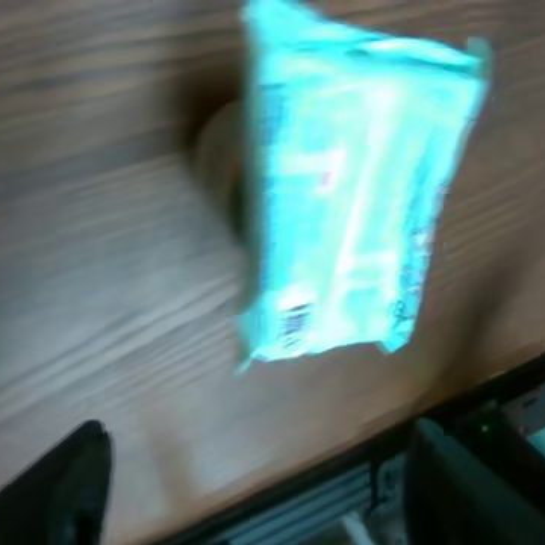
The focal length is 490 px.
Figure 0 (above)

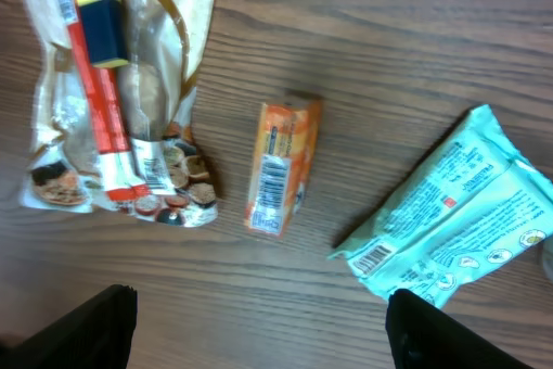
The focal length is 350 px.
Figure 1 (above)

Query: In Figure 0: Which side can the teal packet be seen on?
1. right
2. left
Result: 1. right
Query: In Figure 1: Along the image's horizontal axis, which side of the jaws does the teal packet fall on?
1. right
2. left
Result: 1. right
